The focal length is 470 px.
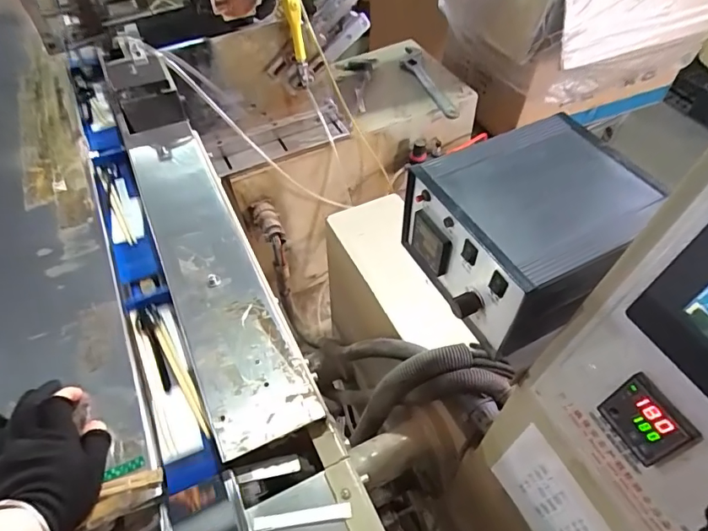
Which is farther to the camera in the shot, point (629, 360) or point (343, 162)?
point (343, 162)

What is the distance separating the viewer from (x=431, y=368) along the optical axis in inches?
24.01

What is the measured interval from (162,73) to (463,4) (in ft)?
2.45

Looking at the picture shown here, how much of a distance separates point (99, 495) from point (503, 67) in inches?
50.96

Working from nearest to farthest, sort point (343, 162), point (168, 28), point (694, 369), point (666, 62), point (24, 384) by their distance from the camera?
point (694, 369), point (24, 384), point (168, 28), point (343, 162), point (666, 62)

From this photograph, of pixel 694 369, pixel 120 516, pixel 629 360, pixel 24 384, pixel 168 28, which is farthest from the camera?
pixel 168 28

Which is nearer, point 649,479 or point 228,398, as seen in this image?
point 649,479

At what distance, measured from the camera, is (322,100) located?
1.04m

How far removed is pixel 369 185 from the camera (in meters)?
1.19

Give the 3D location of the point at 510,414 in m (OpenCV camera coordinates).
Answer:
(0.154, 0.147, 0.466)

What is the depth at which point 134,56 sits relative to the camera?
78.3cm

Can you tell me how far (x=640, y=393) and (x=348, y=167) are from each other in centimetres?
86.8

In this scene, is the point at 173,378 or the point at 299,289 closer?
the point at 173,378

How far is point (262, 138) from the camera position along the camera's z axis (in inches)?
39.48

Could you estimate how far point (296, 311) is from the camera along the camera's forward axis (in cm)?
127.1

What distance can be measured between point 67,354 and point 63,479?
0.17 meters

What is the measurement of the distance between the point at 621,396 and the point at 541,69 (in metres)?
0.93

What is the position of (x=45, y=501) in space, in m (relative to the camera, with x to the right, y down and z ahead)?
(-0.267, 0.203, 0.407)

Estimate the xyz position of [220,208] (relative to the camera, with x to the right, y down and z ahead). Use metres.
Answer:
(-0.190, -0.081, 0.674)

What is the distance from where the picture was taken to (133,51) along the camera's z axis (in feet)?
2.57

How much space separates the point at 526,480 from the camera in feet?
1.57

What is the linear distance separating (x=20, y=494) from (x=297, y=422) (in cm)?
24.4

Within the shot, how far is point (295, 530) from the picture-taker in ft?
1.45
